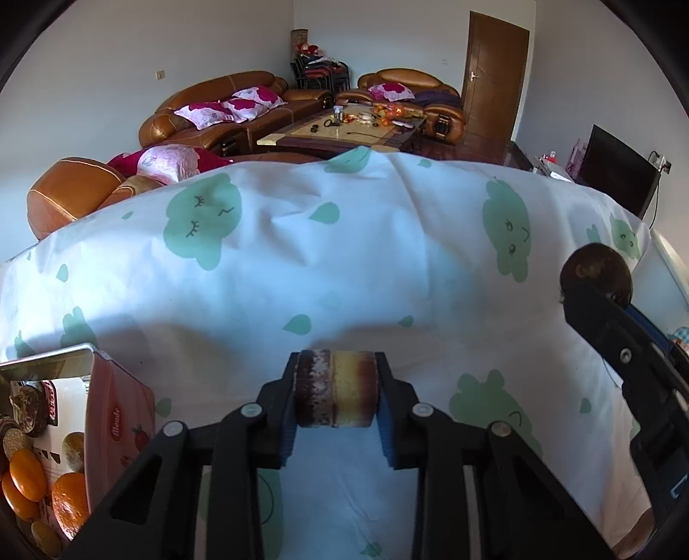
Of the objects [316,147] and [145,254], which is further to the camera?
[316,147]

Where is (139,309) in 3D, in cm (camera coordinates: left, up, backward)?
(10.7, -0.8, -11.3)

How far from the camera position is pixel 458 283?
135 millimetres

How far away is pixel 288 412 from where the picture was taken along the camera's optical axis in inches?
3.20

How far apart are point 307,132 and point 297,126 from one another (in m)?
0.187

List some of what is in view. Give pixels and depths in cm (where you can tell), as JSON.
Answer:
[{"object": "cloud-print cloth", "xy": [345, 259], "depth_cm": 12.2}, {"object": "pink tin box", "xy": [116, 414]}]

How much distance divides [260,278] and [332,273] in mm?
33

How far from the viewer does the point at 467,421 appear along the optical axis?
0.351 feet

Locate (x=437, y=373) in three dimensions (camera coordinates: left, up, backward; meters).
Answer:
(-0.052, -0.041, -0.125)

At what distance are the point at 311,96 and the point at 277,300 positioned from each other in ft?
11.059

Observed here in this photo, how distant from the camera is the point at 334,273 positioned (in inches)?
4.82

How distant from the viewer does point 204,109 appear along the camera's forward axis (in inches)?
60.66

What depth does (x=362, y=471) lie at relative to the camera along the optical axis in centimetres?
9.6

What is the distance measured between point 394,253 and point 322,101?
3.315m

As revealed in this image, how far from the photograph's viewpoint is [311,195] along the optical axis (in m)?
0.127

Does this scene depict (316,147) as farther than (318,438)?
Yes

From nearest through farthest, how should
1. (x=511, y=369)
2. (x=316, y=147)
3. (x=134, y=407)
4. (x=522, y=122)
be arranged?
1. (x=134, y=407)
2. (x=511, y=369)
3. (x=316, y=147)
4. (x=522, y=122)

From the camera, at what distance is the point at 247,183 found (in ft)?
0.436
